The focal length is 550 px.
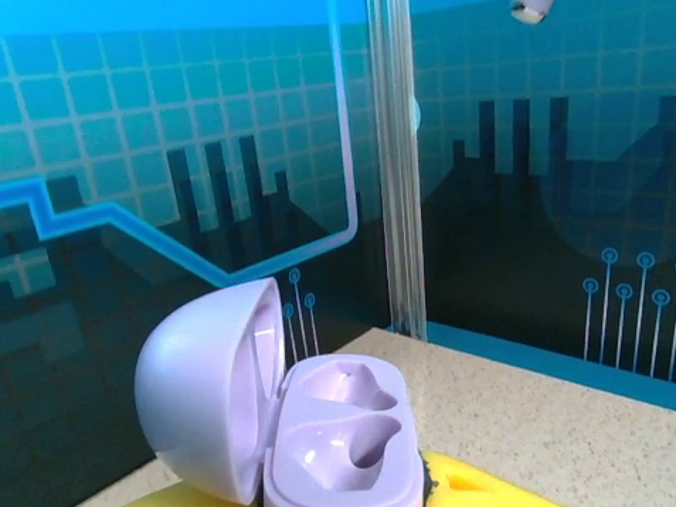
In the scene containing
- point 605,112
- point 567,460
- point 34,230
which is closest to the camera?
point 34,230

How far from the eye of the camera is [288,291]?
66.3 cm

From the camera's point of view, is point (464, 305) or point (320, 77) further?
point (464, 305)

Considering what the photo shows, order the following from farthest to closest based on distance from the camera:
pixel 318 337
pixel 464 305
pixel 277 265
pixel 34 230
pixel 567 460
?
pixel 464 305
pixel 318 337
pixel 277 265
pixel 567 460
pixel 34 230

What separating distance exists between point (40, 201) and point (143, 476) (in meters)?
0.276

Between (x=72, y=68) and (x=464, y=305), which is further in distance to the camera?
(x=464, y=305)

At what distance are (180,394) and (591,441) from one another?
53.7 cm

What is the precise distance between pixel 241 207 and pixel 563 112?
0.361m

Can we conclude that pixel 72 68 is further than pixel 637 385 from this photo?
No

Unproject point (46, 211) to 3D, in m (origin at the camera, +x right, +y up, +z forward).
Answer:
(-0.242, 0.034, 0.456)

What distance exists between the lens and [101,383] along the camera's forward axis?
504 mm

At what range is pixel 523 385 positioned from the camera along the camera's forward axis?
0.609 metres

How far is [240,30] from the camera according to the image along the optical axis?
0.574 m

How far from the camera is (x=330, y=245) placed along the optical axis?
70.8 cm

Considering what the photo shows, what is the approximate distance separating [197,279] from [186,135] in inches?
5.69

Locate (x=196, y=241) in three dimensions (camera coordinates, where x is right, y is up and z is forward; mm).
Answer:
(-144, 12, 563)

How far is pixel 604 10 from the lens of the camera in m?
0.548

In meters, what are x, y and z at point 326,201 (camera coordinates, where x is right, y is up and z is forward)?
(-0.014, 0.063, 0.692)

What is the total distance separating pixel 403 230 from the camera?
0.770 m

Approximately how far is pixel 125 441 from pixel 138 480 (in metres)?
0.040

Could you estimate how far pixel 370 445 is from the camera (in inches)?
2.96

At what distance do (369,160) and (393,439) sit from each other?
683mm

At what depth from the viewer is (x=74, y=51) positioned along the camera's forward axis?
461 millimetres
